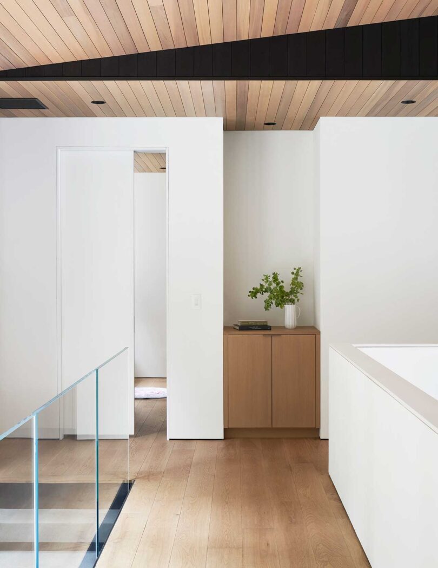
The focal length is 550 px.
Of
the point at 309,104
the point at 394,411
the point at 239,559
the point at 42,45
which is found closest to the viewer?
the point at 394,411

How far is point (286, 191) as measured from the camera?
5.01 m

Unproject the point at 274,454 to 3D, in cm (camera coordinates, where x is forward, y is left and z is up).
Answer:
(413, -41, -127)

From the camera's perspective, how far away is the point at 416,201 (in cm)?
446

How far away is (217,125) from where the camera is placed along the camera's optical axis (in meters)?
4.43

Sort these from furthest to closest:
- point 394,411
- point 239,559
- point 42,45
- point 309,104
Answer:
point 309,104
point 42,45
point 239,559
point 394,411

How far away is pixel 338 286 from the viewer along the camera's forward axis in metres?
4.47

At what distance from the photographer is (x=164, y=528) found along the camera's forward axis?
9.66 ft

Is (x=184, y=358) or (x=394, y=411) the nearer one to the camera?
(x=394, y=411)

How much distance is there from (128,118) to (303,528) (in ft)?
10.6

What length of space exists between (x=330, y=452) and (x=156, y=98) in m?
2.68

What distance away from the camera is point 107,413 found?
2826 mm

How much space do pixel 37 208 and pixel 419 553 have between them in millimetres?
3701

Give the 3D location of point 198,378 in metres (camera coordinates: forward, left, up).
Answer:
(4.47, 0.17, -0.77)

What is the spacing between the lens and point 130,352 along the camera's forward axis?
14.5ft

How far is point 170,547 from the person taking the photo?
2742 millimetres

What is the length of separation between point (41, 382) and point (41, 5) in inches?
111

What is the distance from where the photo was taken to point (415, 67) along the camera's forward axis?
3.53 m

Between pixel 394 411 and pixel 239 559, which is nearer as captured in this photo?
pixel 394 411

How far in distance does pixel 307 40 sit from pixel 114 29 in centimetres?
125

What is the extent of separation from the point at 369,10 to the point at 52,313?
3.11 meters

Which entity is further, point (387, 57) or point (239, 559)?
point (387, 57)

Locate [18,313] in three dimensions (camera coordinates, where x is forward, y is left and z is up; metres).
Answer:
(4.44, 1.61, -0.23)
